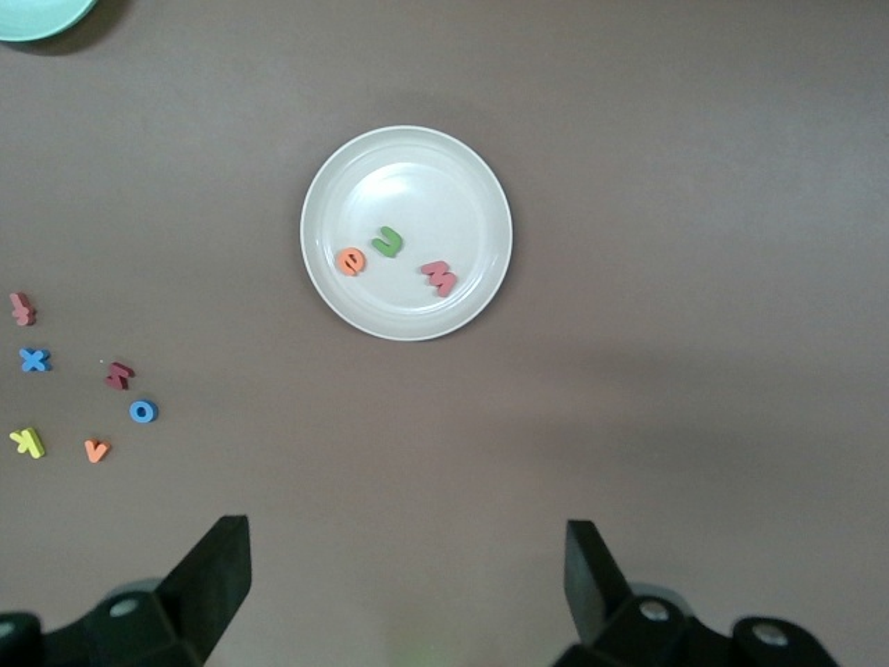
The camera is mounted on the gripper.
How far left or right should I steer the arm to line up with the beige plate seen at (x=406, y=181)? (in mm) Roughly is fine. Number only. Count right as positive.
-25
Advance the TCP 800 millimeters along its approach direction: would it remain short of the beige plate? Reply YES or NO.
NO
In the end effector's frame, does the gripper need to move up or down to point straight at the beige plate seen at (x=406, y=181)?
up
